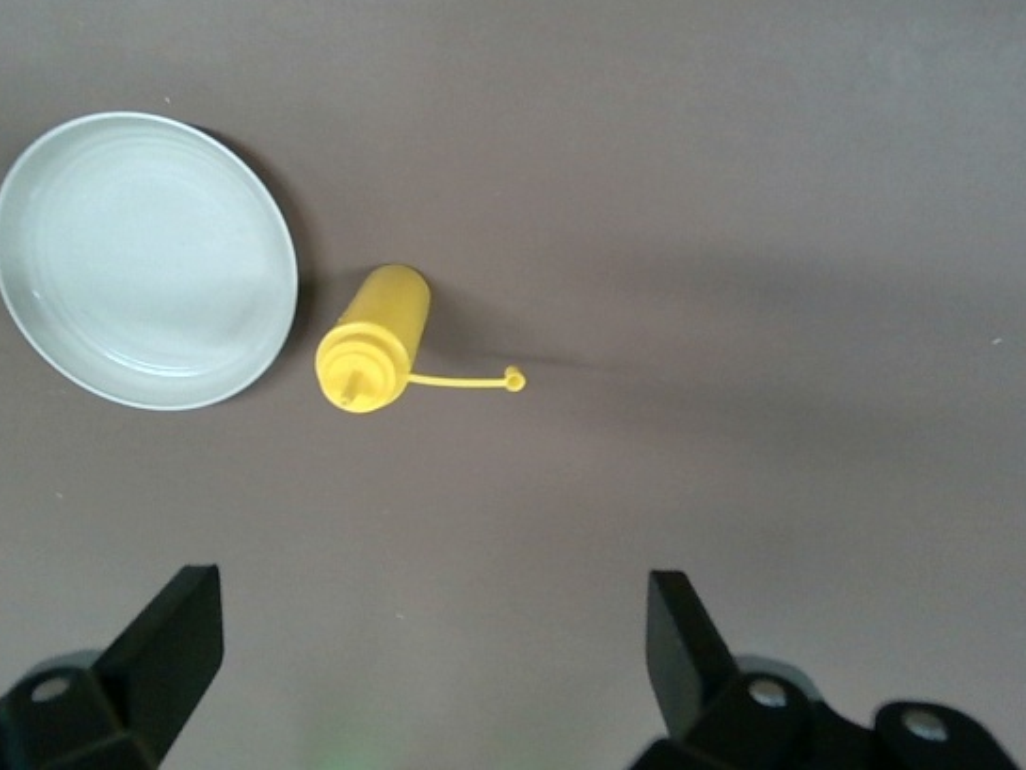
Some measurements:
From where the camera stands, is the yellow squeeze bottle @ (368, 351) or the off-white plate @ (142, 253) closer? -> That would be the yellow squeeze bottle.
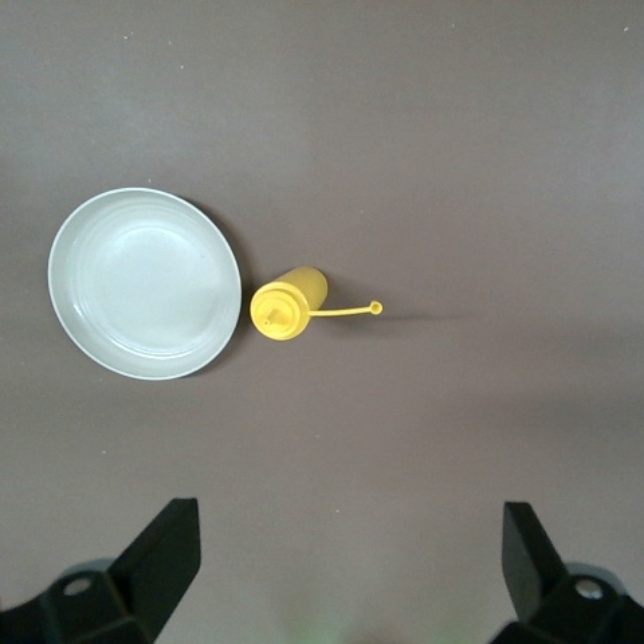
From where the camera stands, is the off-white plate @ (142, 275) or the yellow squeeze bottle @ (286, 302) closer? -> That would be the yellow squeeze bottle.
